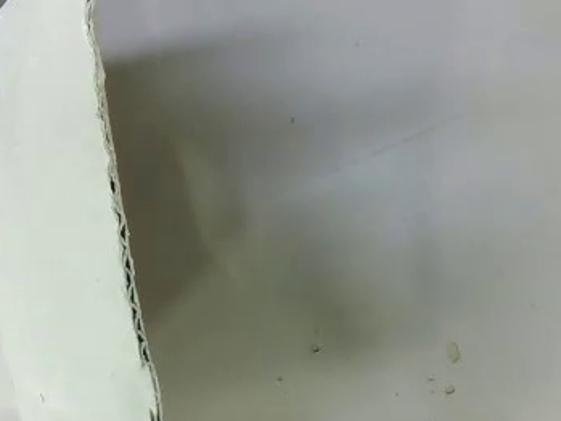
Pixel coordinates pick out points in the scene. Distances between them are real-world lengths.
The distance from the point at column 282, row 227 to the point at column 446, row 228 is 87 millimetres.
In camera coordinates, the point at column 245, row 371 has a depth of 310 millimetres.
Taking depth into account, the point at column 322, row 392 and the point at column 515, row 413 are 116 millimetres apart.
